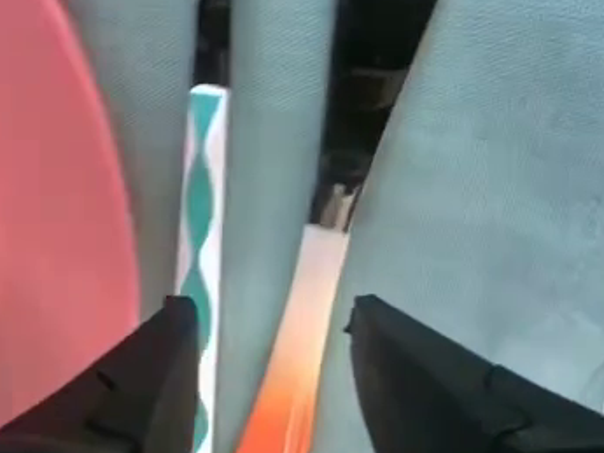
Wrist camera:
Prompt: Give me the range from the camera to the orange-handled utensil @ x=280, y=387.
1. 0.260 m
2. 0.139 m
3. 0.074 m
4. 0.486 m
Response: 2

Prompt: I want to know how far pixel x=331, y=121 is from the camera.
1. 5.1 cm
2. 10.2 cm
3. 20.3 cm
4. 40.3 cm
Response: 2

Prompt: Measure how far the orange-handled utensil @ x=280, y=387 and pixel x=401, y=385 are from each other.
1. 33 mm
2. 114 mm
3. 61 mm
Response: 3

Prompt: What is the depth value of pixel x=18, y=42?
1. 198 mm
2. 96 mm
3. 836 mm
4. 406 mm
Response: 2

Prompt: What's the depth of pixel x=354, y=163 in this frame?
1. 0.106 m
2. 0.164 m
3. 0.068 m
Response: 1

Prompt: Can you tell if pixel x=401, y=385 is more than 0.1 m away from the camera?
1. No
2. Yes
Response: 1

